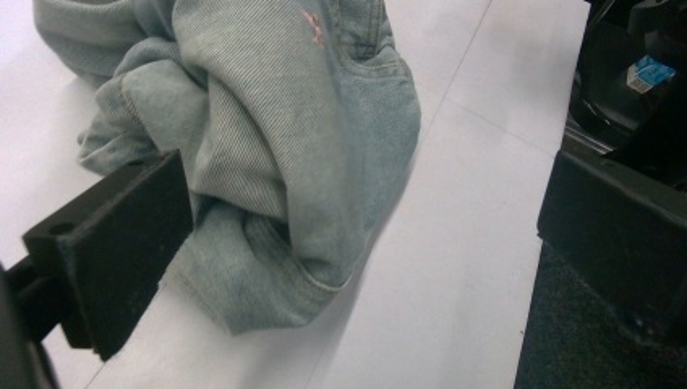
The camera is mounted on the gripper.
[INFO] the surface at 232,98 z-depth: 124 millimetres.
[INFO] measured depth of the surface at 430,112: 285 millimetres.
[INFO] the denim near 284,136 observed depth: 121 millimetres.
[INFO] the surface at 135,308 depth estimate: 67 millimetres.
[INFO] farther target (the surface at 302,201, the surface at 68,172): The surface at 68,172.
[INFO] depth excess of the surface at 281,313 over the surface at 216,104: 23 millimetres.
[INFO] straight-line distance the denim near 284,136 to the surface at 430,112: 192 millimetres.
